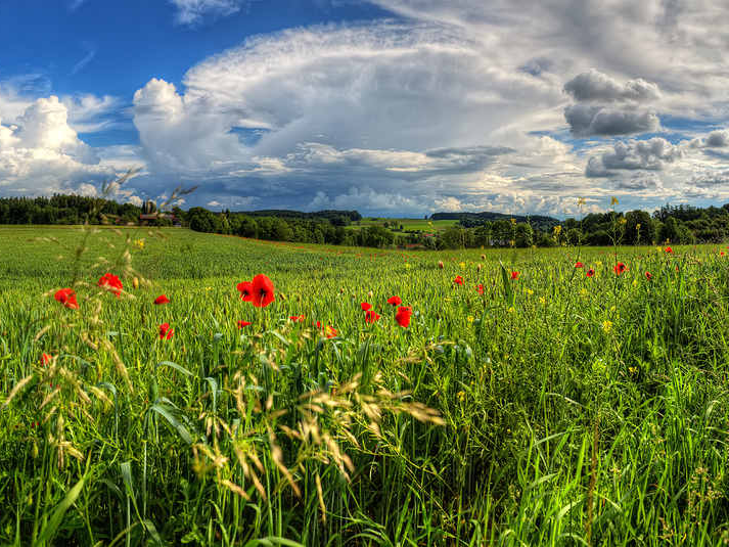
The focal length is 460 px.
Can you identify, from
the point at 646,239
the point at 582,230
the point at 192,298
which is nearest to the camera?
the point at 582,230

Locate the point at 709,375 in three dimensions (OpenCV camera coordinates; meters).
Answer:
(2.94, 0.87, 3.95)

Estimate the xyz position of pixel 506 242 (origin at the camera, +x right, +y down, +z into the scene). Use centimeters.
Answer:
(163, -35, 532)

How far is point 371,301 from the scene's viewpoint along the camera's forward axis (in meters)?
5.20

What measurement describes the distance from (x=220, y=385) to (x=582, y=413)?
2090 millimetres

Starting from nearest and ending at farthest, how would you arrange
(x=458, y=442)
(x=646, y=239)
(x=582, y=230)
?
1. (x=458, y=442)
2. (x=582, y=230)
3. (x=646, y=239)

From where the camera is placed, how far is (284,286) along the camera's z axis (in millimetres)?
8907

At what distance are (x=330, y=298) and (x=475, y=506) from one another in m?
3.72

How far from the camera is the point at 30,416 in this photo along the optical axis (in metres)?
2.11

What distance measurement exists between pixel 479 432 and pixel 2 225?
92806 mm

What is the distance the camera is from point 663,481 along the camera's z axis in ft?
7.45

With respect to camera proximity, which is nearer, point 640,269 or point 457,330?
point 457,330

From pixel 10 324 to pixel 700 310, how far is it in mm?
6777

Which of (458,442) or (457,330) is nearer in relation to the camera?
(458,442)

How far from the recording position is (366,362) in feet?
8.55

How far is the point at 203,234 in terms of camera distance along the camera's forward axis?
2102 inches

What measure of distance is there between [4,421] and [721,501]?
11.7ft

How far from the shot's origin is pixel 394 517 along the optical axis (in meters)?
2.21

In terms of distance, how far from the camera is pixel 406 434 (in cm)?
249

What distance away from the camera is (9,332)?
430cm

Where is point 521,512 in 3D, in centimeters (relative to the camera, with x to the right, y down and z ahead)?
(62, 94, 183)

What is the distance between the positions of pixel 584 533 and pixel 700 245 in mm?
10820

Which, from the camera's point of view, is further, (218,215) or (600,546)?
(218,215)
